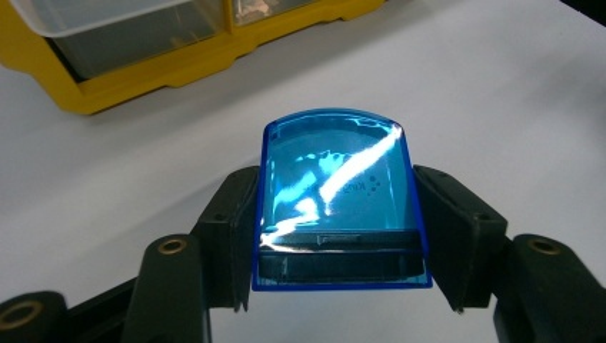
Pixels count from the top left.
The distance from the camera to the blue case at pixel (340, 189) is 0.092 m.
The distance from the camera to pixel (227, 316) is 0.177 m.
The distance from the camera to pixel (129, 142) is 0.225 m.
